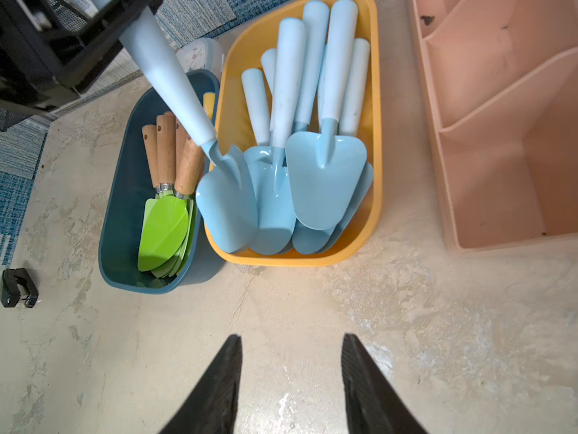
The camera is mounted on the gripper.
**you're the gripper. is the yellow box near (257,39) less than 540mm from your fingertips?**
yes

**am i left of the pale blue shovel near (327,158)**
yes

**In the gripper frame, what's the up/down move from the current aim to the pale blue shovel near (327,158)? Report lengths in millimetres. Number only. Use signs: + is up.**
+29

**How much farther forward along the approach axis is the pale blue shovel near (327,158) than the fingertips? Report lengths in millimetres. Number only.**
166

